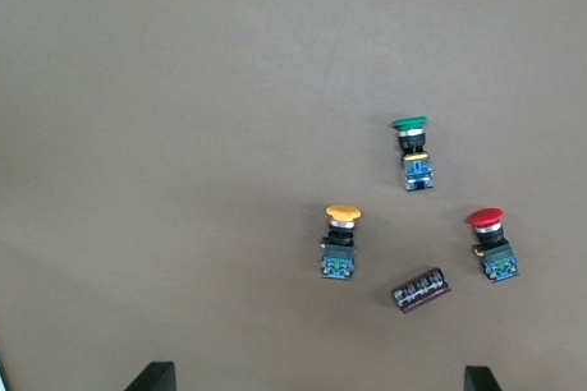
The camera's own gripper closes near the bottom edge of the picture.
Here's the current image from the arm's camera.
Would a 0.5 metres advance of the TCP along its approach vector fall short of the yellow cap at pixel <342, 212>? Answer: No
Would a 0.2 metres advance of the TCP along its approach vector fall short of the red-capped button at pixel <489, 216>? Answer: Yes
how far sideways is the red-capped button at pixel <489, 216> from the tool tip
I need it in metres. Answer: 0.161 right
